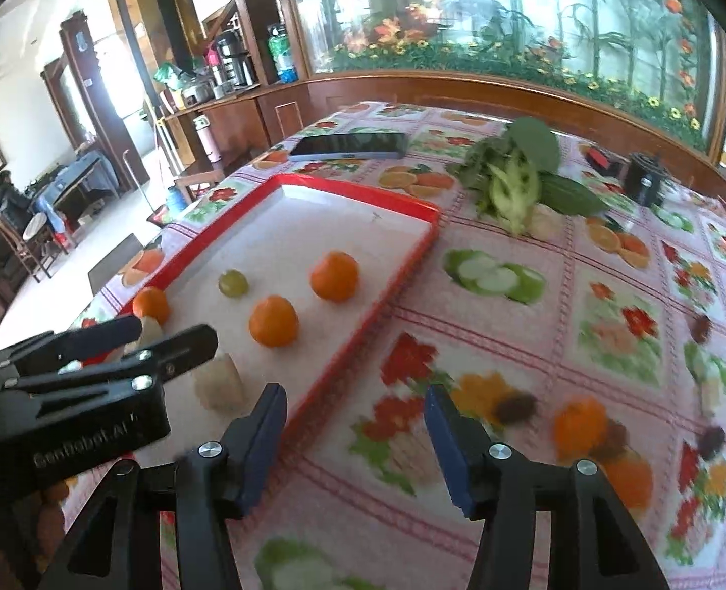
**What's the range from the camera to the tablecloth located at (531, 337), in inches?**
7.5 in.

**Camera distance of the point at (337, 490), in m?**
0.146 m.

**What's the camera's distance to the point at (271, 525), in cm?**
13.3 cm.

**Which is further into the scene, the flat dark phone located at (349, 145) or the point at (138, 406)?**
The flat dark phone located at (349, 145).

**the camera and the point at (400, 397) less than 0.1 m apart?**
No.

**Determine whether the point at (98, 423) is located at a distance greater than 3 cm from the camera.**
Yes.

